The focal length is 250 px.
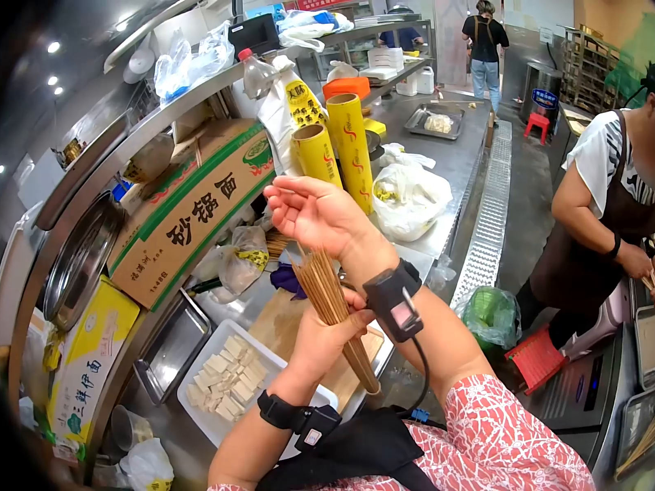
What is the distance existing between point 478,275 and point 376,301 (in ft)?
5.254

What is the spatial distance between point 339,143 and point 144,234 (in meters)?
0.526

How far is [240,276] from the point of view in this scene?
0.747m

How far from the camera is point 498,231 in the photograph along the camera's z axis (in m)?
1.710

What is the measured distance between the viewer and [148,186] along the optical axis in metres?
0.518

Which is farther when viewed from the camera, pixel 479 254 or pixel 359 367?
pixel 479 254

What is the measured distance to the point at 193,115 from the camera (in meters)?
0.610

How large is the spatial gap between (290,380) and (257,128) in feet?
1.643

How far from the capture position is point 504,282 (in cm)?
148.7

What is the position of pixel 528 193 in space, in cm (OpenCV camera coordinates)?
(179.3, -49.0, 170.9)

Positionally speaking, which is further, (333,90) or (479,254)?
(479,254)

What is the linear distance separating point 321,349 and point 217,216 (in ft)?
1.280

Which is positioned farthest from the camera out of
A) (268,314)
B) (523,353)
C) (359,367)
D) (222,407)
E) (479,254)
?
(479,254)

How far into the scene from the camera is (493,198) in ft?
6.293

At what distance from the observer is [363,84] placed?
808mm

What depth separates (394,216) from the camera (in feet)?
2.263

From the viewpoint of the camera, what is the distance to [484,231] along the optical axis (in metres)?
1.720

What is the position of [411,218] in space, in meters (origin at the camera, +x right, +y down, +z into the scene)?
(0.235, -0.077, 0.675)

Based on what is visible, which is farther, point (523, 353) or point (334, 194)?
point (523, 353)

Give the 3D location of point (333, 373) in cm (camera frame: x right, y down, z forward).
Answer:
(0.9, 31.8, 57.3)

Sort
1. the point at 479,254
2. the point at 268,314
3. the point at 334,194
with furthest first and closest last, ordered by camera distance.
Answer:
the point at 479,254, the point at 268,314, the point at 334,194

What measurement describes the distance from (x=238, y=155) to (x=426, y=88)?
1689 mm

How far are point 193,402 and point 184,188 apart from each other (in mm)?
494
